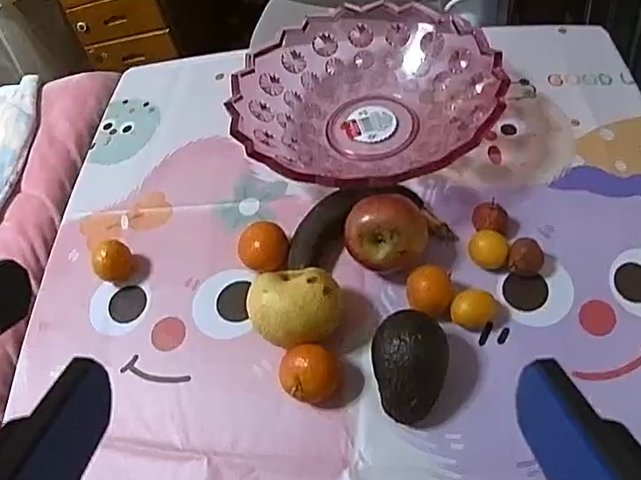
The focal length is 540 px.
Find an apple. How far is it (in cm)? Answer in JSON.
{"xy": [387, 232], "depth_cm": 41.8}
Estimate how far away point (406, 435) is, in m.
0.370
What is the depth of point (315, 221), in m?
0.470
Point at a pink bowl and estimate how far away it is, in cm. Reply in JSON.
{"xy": [362, 94], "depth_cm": 59.5}
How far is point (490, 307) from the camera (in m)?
0.396
